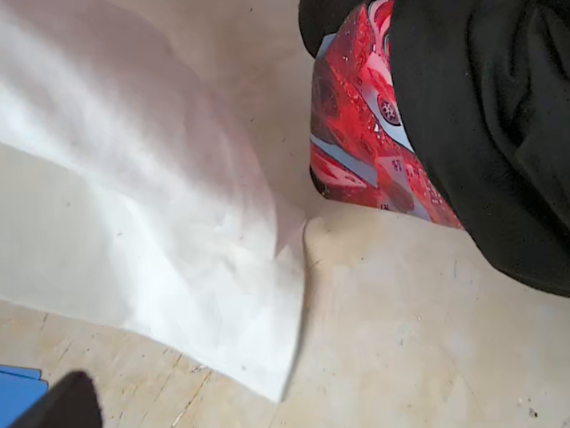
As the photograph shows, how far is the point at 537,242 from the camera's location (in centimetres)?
21.6

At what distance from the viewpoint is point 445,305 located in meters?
0.302

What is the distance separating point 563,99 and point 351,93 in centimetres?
13.5

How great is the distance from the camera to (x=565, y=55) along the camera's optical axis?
172mm

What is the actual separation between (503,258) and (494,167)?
0.042 meters

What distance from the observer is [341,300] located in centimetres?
34.0

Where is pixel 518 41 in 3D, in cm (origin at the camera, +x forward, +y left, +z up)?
(18.5, -8.7, 6.0)

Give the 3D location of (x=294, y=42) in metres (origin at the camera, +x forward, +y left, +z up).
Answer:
(0.455, -0.009, 0.141)

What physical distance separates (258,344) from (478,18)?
9.04 inches

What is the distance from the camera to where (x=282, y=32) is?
0.469 metres

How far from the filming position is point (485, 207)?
0.717 feet

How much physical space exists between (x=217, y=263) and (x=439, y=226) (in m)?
0.134

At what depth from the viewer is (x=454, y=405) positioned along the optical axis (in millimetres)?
284

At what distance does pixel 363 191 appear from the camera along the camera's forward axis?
34.1 cm

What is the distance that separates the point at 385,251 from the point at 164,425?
0.575 feet

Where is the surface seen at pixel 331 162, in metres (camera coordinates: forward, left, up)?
(0.343, -0.031, 0.032)

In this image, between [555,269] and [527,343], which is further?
[527,343]

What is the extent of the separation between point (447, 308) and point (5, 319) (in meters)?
0.397

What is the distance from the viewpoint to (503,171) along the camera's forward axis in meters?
0.207
